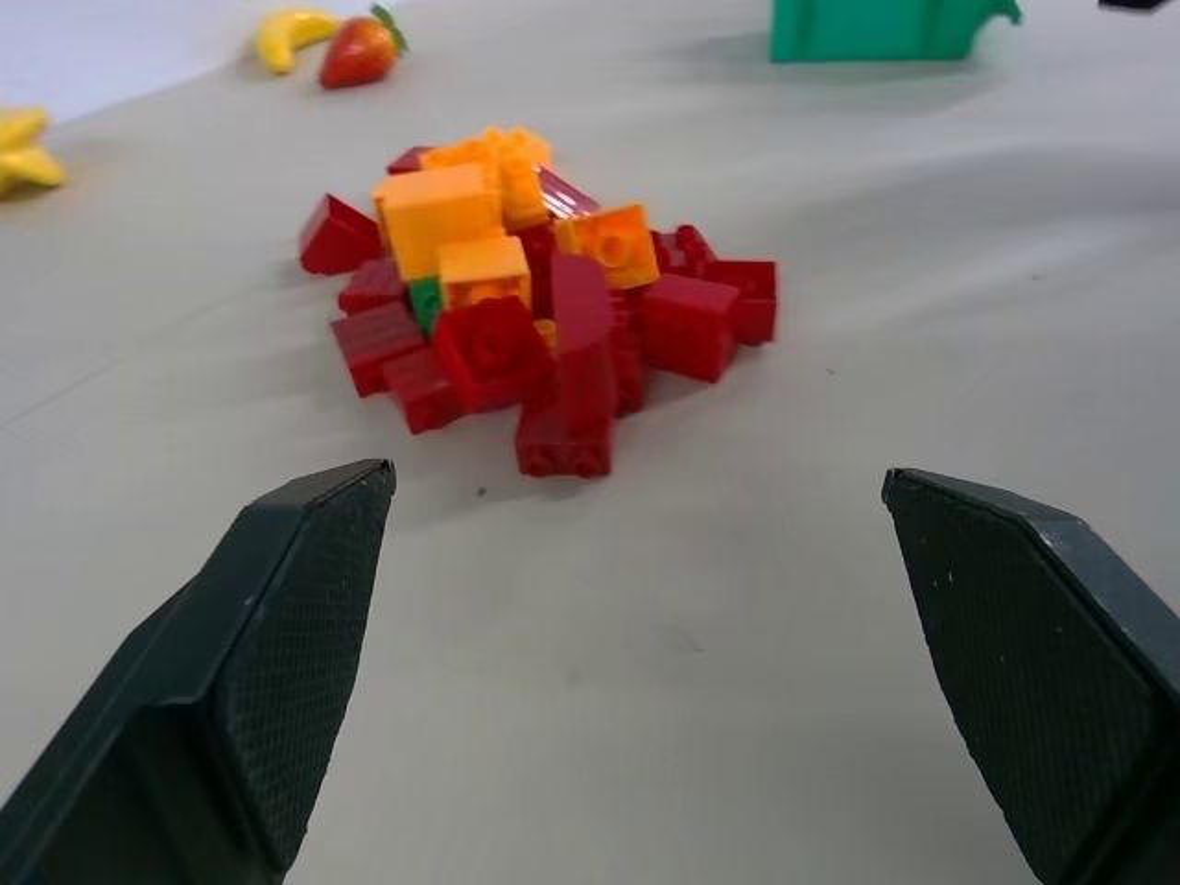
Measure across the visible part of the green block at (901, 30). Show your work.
Real span ≈ 13.3 cm
Edges: (771, 30), (978, 30)
Apparent span = 978 - 771 = 207 px
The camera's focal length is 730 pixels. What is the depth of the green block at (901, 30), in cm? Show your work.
Distance from the camera = focal length * real span / apparent span = 730 * 13.3 / 207 = 46.9 cm
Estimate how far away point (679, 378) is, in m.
0.257
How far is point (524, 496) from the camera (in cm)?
22.1
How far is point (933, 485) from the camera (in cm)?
8.8
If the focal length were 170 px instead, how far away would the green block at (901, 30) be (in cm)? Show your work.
Distance from the camera = focal length * real span / apparent span = 170 * 13.3 / 207 = 10.9 cm
